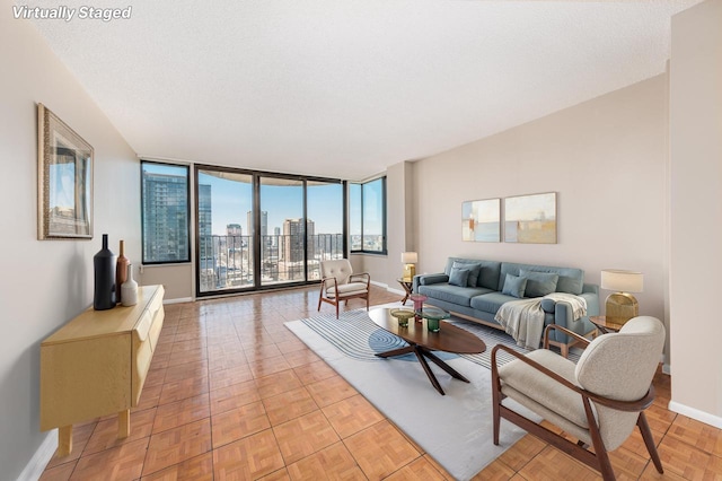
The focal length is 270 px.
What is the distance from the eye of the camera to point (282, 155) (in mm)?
5047

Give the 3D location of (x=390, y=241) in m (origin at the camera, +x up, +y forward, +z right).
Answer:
(-0.01, 6.20, 0.69)

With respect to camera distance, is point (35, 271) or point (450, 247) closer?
point (35, 271)

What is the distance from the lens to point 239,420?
76.6 inches

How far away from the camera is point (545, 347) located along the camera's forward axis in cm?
239

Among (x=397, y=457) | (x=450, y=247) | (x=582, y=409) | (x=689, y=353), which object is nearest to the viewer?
(x=582, y=409)

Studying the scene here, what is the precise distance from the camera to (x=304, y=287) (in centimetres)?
670

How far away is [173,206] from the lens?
5.31 m

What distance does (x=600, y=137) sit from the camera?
3.16 m

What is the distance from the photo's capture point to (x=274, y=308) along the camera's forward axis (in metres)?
4.84

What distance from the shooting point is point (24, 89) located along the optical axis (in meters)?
1.62

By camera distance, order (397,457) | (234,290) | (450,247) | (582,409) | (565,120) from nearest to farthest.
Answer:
(582,409), (397,457), (565,120), (450,247), (234,290)

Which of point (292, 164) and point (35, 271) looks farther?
point (292, 164)

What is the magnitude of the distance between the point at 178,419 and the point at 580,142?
194 inches

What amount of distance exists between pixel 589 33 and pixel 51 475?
4609mm

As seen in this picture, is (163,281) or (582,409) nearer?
(582,409)

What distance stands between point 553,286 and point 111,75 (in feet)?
16.8

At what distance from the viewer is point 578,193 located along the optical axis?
11.1 ft

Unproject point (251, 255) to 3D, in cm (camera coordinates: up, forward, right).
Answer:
(-35, 614, -250)

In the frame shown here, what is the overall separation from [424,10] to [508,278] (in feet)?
10.4

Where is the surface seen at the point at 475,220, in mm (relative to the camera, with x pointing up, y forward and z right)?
(332, 4543, 1924)

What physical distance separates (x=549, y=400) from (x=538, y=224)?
2.92 meters

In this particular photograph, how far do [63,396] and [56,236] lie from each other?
1.07 metres
